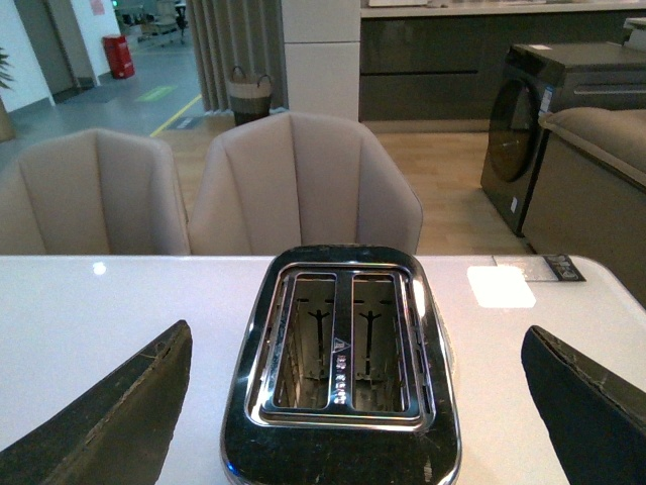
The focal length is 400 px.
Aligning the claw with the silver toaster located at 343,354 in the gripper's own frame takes 7 mm to the right and 144 mm down.
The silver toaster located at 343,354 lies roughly 199 mm from the fingertips.
